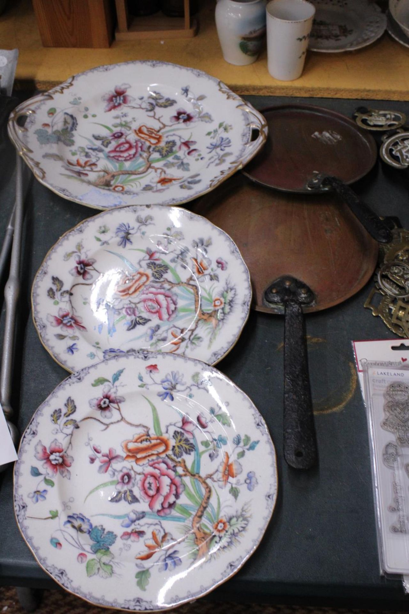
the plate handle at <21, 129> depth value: 96.4 cm.
